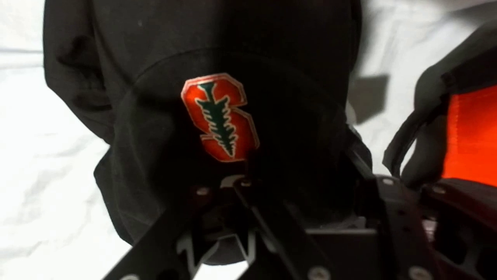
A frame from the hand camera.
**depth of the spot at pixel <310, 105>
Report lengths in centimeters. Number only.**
14.4

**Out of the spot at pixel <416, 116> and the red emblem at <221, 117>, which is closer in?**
red emblem at <221, 117>

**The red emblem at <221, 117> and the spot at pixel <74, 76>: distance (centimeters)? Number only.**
11.2

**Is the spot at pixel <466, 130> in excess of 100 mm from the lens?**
Yes.

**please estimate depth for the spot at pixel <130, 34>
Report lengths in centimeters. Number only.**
14.1

